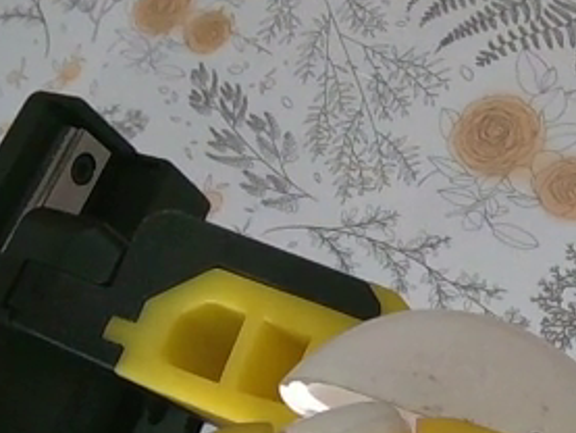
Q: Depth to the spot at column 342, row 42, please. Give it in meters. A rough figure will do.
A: 0.41
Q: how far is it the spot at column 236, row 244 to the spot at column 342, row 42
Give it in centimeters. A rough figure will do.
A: 30
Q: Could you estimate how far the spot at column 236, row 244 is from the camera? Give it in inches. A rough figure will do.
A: 5
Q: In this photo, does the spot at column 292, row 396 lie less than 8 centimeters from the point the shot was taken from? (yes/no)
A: No
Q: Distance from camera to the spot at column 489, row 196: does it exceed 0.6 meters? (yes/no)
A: No
